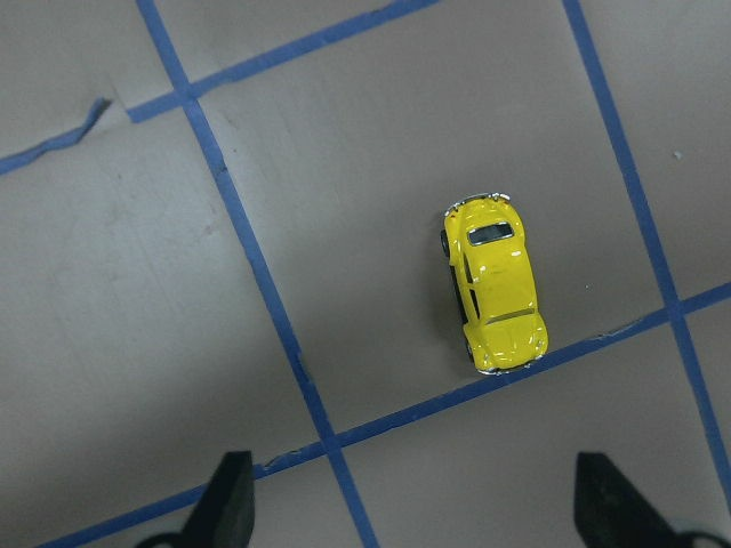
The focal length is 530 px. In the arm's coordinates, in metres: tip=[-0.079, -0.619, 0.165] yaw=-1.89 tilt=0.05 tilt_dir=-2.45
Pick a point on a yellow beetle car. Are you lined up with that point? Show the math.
Yellow beetle car: at (483, 234)
Spot straight below the gripper: (377, 333)
Error right in the image ~ 0.057 m
Error up in the image ~ 0.062 m
Image right, in the arm's axes = (cos(yaw), sin(yaw)) = (cos(-1.89), sin(-1.89)) = (-0.314, -0.949)
Image up, in the arm's axes = (-sin(yaw), cos(yaw)) = (0.949, -0.314)
Move = error right * image right + error up * image up = 0.057 * (-0.314, -0.949) + 0.062 * (0.949, -0.314) = (0.041, -0.074) m
Target = tip + move = (-0.079, -0.619) + (0.041, -0.074) = (-0.038, -0.693) m
Distance to move = sqrt(0.041**2 + (-0.074)**2) = 0.085 m
Lined up (within 0.02 m)? 0.085 >= 0.02, so no
